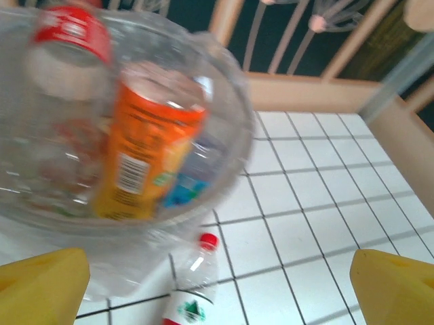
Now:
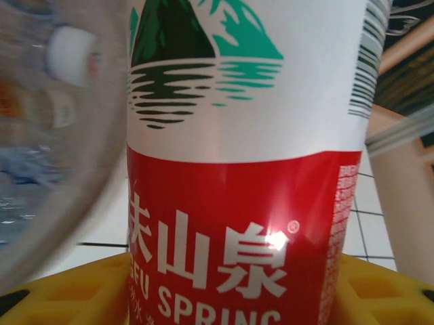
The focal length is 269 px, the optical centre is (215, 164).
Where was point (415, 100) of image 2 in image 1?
[383, 68]
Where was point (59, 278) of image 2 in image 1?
on the gripper
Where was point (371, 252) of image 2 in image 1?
[394, 191]
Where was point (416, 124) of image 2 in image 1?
[391, 85]
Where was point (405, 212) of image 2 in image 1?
[410, 155]
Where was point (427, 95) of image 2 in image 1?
[390, 62]
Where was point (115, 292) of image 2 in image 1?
on the gripper
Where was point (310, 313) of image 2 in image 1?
on the gripper
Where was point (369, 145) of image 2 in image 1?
[362, 114]
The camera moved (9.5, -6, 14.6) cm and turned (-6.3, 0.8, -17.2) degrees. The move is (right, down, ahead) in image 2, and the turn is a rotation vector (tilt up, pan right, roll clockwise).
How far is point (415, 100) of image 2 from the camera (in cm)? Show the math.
Match in image 1: (383, 68)
Lens distortion: small
Without the rotation = (383, 68) rotated by (6.3, -0.8, 17.2) degrees = (409, 91)
Shift in y = 91 − 100 = -9 px, too small to triangulate
Estimated depth ≈ 59.3 cm
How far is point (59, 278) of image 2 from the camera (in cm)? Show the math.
Match in image 1: it moves with the camera, so can't triangulate
Estimated depth ≈ 6.9 cm
